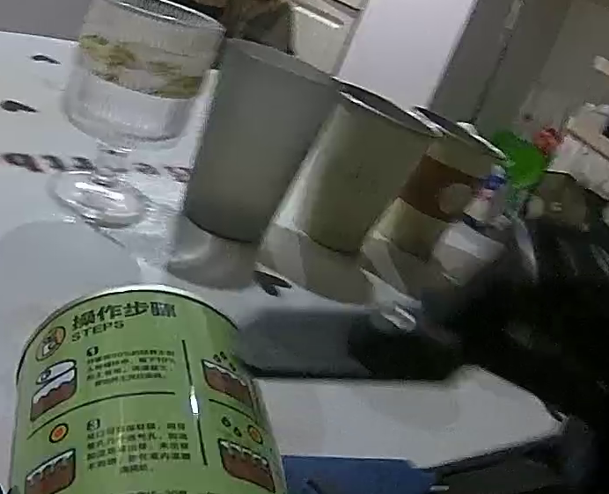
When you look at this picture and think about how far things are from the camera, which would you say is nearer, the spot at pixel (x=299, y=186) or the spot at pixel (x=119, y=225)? the spot at pixel (x=119, y=225)
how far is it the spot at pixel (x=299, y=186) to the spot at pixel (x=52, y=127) 19.6 centimeters
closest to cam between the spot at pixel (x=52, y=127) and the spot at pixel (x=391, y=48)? the spot at pixel (x=52, y=127)
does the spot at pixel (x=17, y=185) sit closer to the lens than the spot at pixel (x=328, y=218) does yep
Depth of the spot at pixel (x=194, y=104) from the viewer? 34.9 centimeters
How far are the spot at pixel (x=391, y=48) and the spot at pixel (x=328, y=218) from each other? 181.2 centimeters
